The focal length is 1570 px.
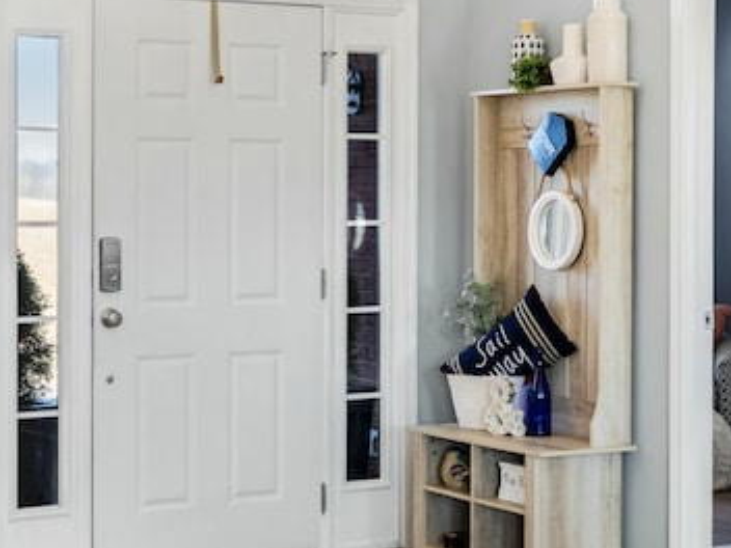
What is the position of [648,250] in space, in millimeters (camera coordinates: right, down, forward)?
(944, -80, 5281)

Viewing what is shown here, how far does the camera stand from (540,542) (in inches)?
203

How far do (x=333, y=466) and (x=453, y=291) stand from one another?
2.67 ft

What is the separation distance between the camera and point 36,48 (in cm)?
524

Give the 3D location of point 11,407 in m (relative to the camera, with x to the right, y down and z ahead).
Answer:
(-1.18, 0.45, 5.20)

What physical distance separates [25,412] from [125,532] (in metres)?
0.56

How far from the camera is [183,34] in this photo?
548cm

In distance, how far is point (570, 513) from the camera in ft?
17.2

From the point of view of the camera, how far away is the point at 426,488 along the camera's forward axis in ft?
18.5

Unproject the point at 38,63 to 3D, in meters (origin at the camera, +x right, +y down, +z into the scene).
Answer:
(-1.10, -0.71, 5.24)

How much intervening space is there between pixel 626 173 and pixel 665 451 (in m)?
0.93

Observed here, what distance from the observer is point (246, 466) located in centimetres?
564

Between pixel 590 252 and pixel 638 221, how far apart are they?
19cm

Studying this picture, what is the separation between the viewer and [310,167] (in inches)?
226

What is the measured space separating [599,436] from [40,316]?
192cm

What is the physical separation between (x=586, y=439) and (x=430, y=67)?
155 centimetres

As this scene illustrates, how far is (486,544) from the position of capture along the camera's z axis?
5472mm

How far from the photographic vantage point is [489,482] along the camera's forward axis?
5.46 metres
